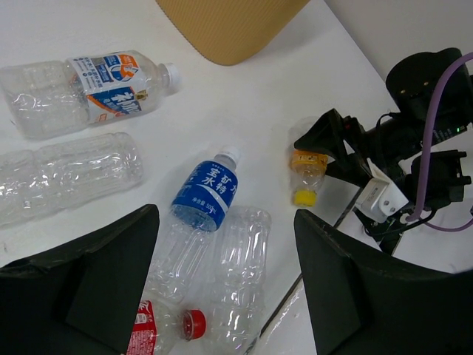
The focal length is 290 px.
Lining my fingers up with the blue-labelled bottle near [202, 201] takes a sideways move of 3.3 cm left.
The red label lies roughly 19.6 cm from the fingertips.
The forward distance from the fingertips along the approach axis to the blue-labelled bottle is 10.8 cm.
